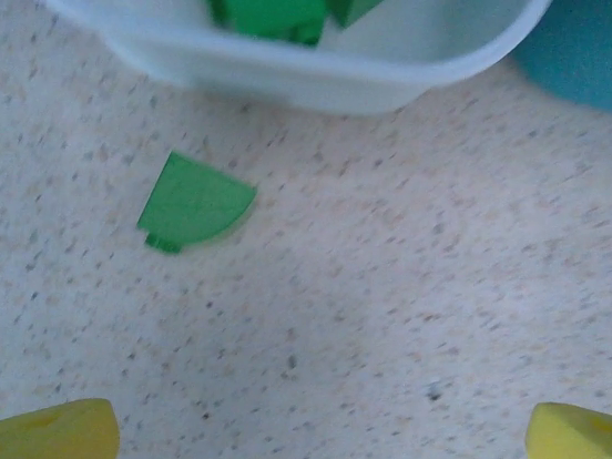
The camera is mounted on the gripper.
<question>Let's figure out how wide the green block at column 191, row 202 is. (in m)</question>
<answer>0.027 m</answer>
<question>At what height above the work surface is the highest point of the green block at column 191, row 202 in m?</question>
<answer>0.032 m</answer>
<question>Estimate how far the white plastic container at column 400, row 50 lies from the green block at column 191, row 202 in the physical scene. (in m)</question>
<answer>0.112 m</answer>
